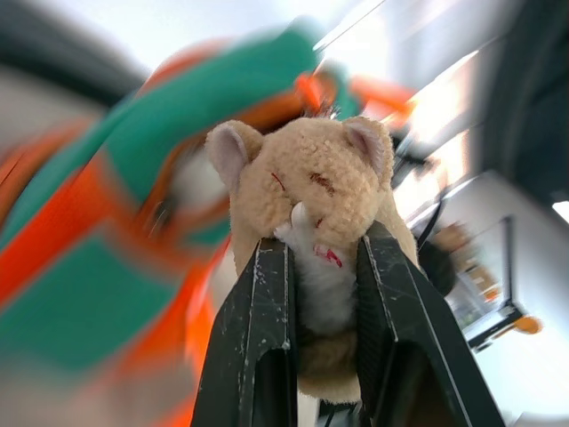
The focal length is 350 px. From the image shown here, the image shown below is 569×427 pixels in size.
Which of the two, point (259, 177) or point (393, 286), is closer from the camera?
point (393, 286)

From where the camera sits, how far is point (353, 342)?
0.078m

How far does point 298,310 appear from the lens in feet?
0.261

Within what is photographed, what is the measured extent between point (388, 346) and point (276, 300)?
0.069 feet

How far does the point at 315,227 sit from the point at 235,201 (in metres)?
0.028

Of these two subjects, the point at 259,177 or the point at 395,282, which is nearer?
the point at 395,282

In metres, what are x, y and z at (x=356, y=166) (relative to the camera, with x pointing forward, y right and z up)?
(0.086, 0.017, 0.012)

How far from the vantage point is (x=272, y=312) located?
6.3cm

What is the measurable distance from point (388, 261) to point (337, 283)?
0.52 inches

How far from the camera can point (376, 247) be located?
0.243ft

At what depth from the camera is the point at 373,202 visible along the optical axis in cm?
8.4

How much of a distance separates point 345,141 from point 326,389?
2.36 inches

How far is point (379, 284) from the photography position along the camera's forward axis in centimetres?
6.6

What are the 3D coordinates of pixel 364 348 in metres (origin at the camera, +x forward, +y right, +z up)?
(0.071, 0.016, -0.027)

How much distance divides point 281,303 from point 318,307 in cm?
1.7

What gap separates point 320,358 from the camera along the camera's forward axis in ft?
0.256

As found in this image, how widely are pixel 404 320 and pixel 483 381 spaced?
15 millimetres

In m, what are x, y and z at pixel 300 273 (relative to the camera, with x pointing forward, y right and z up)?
(0.080, 0.004, -0.013)

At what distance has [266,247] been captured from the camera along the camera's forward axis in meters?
0.079

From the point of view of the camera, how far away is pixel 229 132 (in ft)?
0.320

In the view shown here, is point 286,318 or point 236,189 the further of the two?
point 236,189
